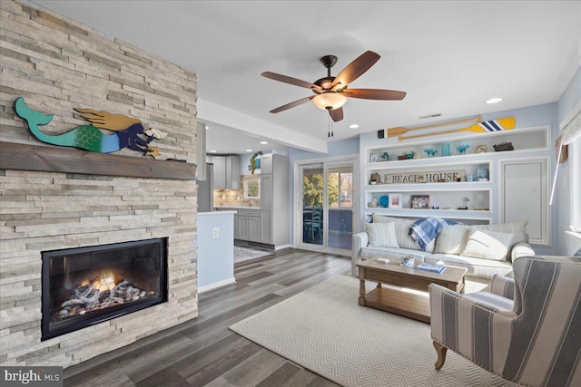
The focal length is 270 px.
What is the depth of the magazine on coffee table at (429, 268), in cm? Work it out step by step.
Edge pixels: (417, 265), (445, 269)
Real span ≈ 30.0 cm
Apparent span = √((445 - 417)² + (269 - 265)²) = 28 px
Distance from the camera = focal length × real span / apparent span = 270 × 30.0 / 28 = 289.3 cm
